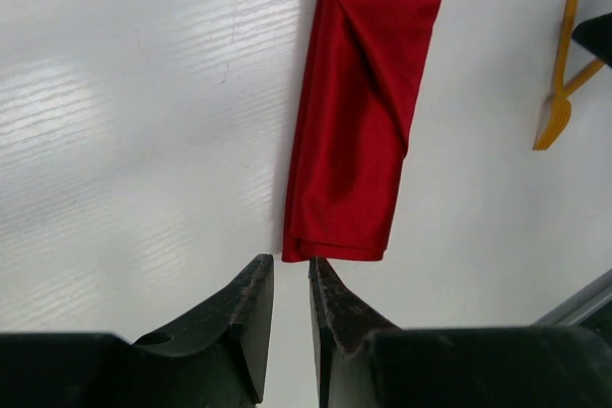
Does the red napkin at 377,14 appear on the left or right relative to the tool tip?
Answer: Right.
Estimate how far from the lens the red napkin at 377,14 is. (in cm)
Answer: 23.8 centimetres.
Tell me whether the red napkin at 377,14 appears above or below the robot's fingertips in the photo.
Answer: Above.
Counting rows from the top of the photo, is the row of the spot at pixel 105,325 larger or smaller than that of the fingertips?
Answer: Larger.
